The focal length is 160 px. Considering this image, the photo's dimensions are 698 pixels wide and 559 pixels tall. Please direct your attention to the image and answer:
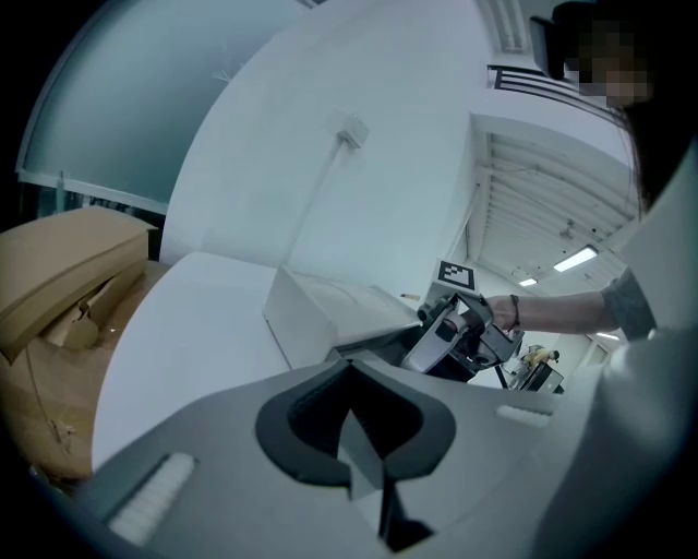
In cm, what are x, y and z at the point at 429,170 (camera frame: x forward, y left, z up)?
(79.3, -46.3, 63.0)

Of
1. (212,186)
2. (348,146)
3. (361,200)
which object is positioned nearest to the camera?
(212,186)

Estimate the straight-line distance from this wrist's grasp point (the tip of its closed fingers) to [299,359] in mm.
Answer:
79

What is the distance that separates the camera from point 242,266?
0.34 meters

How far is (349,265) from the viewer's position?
71.9 centimetres

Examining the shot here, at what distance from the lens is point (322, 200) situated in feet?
1.59

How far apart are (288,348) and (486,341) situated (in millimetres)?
244

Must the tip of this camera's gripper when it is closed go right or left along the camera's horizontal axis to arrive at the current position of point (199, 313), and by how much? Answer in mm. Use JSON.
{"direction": "left", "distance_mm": 204}

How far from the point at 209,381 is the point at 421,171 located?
1.06 m

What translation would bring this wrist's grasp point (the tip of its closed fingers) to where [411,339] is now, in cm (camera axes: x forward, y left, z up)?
(19.4, -11.6, -6.4)

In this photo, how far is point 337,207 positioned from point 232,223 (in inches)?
12.96

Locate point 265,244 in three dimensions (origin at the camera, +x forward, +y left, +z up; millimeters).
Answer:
(428, 234, 101)

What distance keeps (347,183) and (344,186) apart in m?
0.02

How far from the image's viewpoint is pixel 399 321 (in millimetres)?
254

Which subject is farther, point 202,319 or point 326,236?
point 326,236

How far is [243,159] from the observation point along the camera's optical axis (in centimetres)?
28.8

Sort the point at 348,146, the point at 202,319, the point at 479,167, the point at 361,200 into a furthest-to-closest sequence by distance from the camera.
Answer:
the point at 479,167 > the point at 361,200 > the point at 348,146 > the point at 202,319

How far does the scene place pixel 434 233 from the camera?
126.1cm

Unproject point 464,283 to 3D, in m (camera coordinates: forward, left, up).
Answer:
(0.206, -0.164, -0.005)

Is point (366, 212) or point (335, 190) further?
point (366, 212)

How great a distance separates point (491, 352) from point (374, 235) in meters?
0.65

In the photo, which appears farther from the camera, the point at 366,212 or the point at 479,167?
the point at 479,167

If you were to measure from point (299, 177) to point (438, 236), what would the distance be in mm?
1391

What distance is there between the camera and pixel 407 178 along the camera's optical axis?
69.8 cm

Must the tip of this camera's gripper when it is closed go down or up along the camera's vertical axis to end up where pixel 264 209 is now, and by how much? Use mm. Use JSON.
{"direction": "up", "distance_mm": 238}

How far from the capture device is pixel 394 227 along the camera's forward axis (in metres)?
0.82

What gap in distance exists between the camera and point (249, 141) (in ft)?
0.89
